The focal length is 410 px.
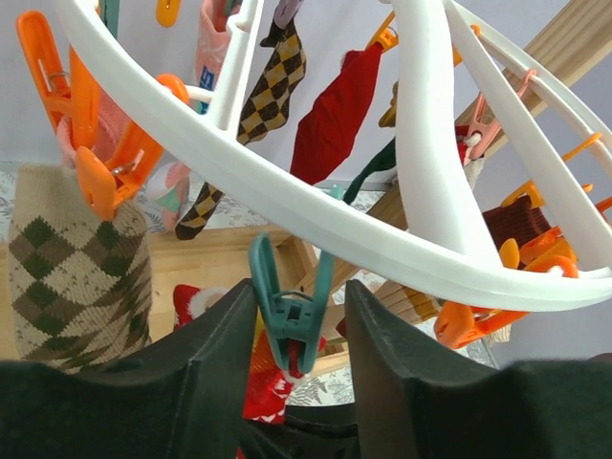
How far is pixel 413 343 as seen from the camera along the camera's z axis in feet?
0.28

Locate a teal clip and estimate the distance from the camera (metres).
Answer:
(286, 320), 0.145 metres

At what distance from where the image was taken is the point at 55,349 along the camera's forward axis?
0.25m

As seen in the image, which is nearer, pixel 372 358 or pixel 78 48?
pixel 372 358

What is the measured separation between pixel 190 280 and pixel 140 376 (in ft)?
1.81

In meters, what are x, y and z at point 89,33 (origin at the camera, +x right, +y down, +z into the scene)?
(-0.063, -0.057, 0.119)

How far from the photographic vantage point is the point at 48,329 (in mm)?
236

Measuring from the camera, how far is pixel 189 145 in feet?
0.37

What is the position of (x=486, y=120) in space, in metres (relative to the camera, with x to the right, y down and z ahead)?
(0.147, -0.088, 0.334)

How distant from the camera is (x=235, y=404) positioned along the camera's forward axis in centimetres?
10.1

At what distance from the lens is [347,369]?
62.8 centimetres

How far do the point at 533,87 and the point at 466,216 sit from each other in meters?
0.25

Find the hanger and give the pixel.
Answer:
[282,196]

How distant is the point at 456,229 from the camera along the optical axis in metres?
0.13

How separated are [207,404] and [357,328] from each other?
0.159 ft

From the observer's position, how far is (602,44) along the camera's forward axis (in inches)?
11.41

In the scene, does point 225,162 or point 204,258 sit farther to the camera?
point 204,258

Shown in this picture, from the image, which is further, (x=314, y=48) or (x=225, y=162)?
(x=314, y=48)

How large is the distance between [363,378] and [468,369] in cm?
3.4
